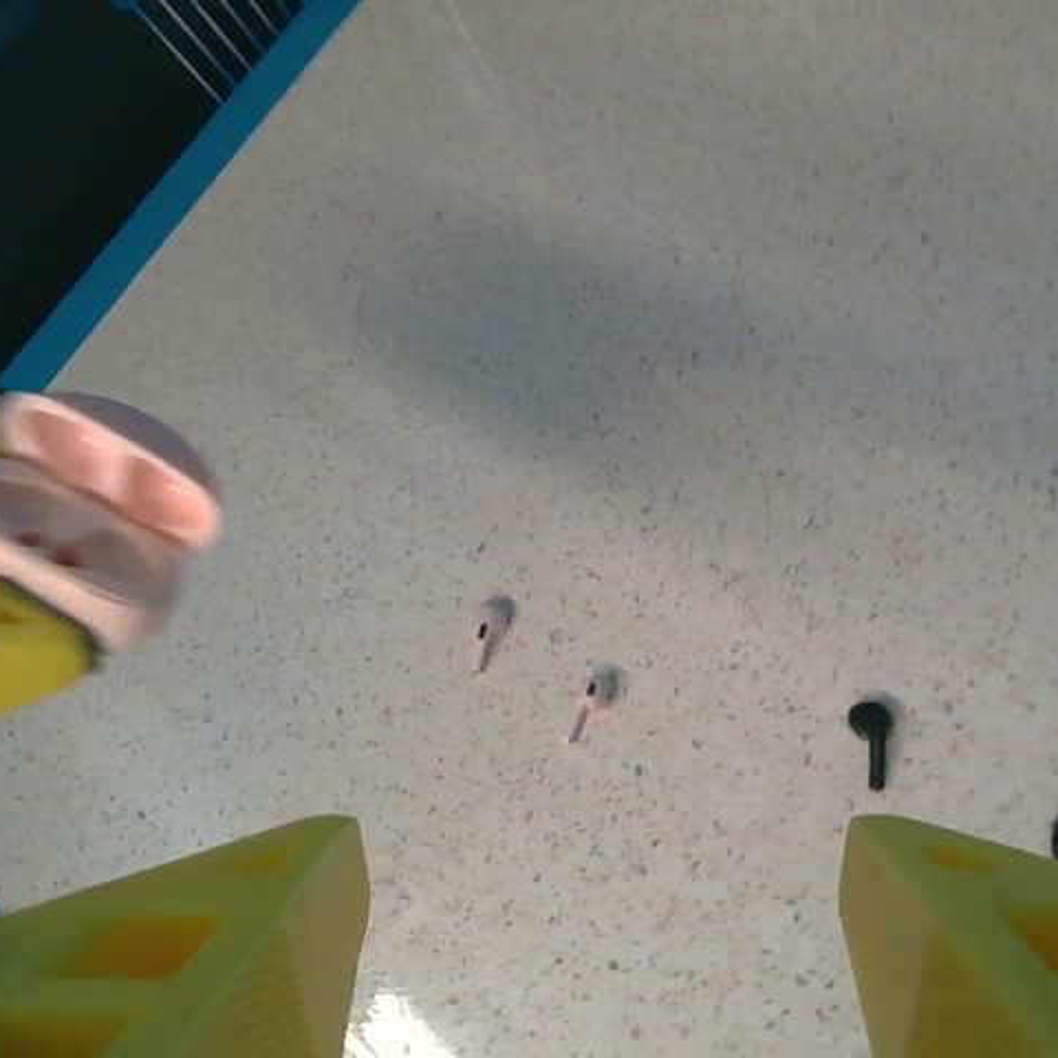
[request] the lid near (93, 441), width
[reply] 2 cm.
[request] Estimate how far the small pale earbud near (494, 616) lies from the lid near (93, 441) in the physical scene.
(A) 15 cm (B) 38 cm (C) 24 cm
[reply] (C) 24 cm
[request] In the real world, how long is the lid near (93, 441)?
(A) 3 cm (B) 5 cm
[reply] (B) 5 cm
